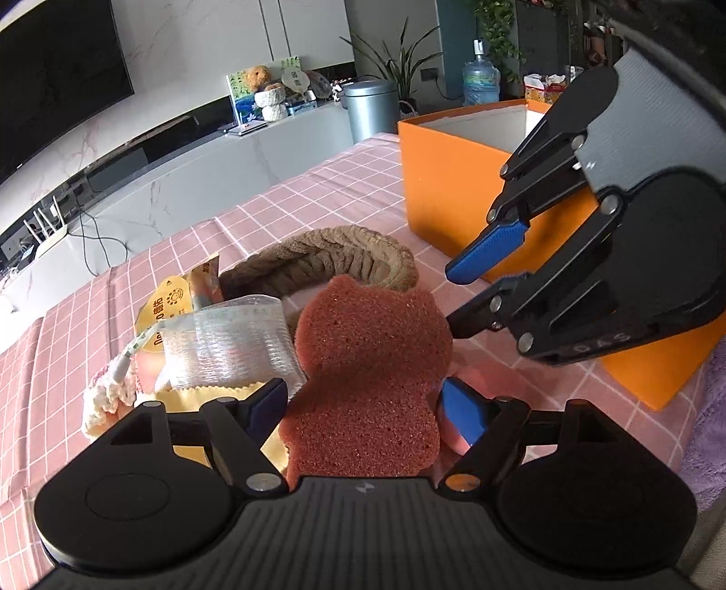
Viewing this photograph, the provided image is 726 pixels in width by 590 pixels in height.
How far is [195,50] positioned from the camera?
1045mm

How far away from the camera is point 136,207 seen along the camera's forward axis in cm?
108.1

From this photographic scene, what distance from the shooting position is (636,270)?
0.219 feet

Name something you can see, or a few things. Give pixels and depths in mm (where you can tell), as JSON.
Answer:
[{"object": "purple cloth", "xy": [708, 431]}, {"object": "white mesh pouch", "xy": [227, 345]}, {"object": "brown braided headband", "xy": [336, 259], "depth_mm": 265}, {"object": "pink checked tablecloth", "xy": [318, 182], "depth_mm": 457}, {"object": "orange box", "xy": [454, 182], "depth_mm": 237}, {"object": "reddish-brown sponge", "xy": [368, 377], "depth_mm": 133}]

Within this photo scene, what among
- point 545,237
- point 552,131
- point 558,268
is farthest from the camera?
point 545,237

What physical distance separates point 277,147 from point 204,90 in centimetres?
47.5

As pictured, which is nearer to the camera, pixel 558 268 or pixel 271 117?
pixel 558 268

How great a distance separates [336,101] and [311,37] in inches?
16.52

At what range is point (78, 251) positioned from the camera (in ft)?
3.213

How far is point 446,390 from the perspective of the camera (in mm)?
123

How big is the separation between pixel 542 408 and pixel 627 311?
0.443 feet

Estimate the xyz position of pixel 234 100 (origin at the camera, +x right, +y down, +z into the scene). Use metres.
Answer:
(-0.614, -0.953, 1.295)

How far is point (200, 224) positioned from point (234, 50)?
1337 mm

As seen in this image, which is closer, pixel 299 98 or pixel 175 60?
pixel 175 60

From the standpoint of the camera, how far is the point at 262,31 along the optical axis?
1.165m

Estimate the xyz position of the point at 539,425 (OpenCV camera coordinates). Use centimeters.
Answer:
(5.1, 3.5, 8.4)

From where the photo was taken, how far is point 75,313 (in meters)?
0.336

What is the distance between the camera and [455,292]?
0.261 meters
